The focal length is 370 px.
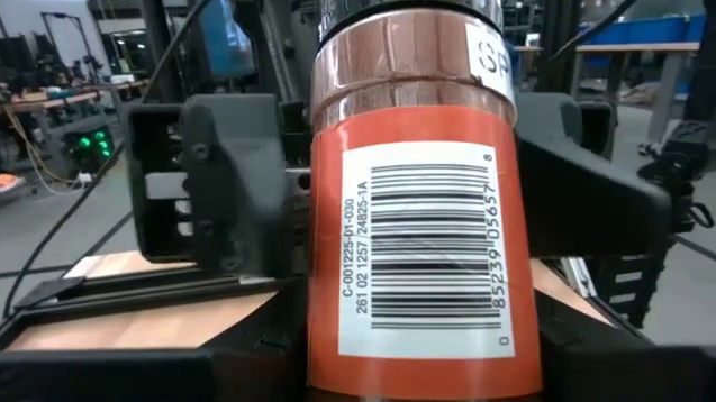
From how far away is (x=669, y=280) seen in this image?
5.847ft

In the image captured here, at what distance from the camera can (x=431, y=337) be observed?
0.060 meters

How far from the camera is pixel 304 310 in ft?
0.239

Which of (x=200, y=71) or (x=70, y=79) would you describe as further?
(x=70, y=79)

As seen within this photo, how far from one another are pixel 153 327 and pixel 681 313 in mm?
2034

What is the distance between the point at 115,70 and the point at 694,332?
20.329ft

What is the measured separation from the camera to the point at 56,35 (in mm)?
4218

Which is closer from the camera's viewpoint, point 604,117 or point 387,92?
point 387,92

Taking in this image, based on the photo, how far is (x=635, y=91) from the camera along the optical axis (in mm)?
3975

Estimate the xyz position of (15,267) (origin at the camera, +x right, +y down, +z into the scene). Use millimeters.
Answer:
(-2129, 415, 2251)

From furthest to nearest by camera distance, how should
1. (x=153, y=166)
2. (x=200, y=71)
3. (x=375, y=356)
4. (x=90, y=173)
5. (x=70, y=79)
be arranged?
(x=70, y=79) → (x=90, y=173) → (x=200, y=71) → (x=153, y=166) → (x=375, y=356)

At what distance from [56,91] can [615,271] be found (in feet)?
17.036

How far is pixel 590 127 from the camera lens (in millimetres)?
146

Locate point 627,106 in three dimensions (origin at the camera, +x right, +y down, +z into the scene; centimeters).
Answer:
(304.3, -107.2, 406.0)

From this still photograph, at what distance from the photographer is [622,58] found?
3.868m

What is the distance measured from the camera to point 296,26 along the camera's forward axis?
0.213 m

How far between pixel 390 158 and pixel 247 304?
1.551 ft

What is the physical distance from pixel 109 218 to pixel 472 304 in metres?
3.414

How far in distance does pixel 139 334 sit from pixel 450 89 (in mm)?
514

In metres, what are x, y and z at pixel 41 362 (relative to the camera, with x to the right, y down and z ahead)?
(-0.031, 0.016, 0.035)

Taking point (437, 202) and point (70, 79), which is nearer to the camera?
point (437, 202)

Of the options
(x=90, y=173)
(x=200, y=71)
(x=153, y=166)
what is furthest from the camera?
(x=90, y=173)

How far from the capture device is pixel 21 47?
3891 millimetres
